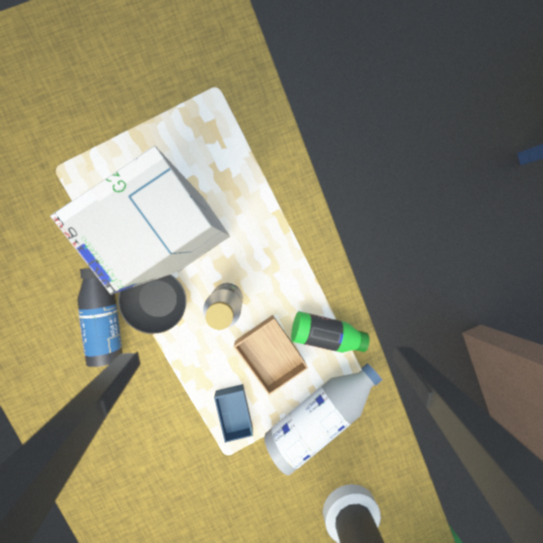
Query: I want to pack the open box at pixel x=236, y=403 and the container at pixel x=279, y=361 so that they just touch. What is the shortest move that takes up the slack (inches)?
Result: 1.1 in
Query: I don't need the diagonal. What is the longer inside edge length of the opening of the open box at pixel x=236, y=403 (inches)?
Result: 2.7 in
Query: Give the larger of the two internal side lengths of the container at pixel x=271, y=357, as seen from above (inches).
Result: 3.4 in
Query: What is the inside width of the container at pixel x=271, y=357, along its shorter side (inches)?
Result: 2.6 in
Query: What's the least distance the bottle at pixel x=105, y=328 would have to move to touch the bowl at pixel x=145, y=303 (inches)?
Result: 0.3 in
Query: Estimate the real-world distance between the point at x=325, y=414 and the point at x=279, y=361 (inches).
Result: 3.8 in
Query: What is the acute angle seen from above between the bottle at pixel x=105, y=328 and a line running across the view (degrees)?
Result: 86°
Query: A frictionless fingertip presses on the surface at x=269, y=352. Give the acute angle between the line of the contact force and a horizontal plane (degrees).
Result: 90°
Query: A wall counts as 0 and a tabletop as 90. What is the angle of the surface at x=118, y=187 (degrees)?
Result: 90°
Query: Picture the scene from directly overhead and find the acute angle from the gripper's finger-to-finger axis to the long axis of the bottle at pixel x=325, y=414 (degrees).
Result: 39°
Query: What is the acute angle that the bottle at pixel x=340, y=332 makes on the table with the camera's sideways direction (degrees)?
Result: 14°
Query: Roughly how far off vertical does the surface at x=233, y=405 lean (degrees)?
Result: 90°
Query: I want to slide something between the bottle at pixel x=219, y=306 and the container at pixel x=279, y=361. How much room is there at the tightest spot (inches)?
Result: 1.4 in
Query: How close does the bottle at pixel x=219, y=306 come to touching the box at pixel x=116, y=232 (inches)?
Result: 1.9 in
